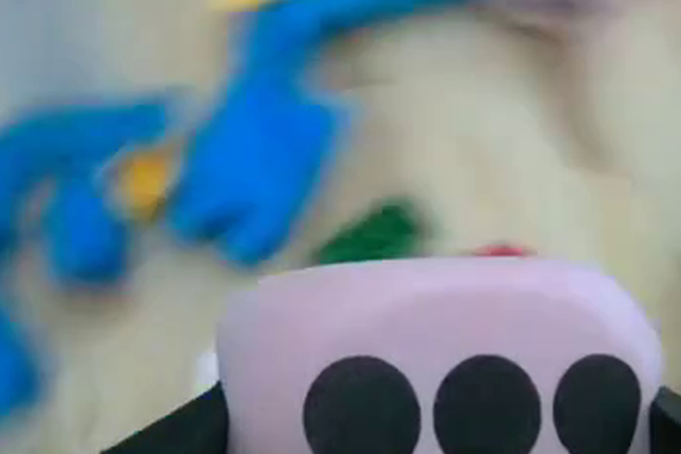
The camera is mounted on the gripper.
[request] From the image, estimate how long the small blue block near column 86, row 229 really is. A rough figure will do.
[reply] close to 57mm
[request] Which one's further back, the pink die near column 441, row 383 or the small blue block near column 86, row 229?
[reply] The small blue block is the farther one.
